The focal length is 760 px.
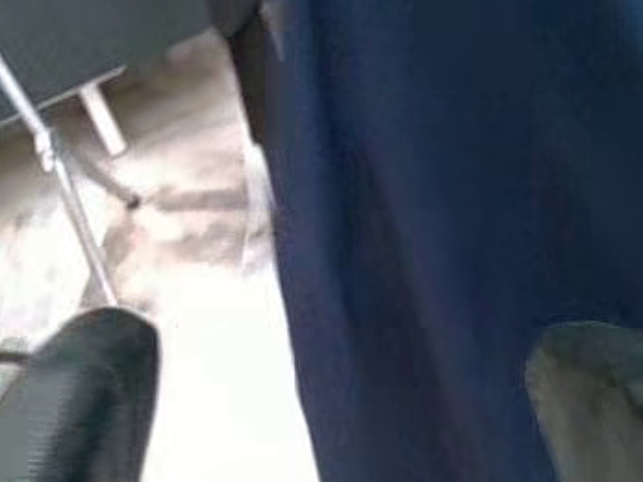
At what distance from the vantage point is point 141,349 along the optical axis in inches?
3.55

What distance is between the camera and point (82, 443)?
6.7cm

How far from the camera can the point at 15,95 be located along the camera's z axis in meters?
0.977

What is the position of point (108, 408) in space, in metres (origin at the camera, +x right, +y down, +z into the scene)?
(-0.021, 0.017, 0.073)

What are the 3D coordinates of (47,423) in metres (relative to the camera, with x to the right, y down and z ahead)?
(-0.025, 0.017, 0.067)

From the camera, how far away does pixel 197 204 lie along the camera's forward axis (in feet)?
4.252

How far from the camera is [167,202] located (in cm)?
132.1

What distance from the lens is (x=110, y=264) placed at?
1.237 metres

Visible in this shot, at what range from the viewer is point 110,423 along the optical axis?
72 mm

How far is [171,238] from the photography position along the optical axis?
1248 mm

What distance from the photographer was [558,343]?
9.2 centimetres

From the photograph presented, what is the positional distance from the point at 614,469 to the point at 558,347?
18 millimetres

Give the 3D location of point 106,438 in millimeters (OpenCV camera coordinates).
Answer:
(-21, 19, 71)

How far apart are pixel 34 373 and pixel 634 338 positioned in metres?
0.066
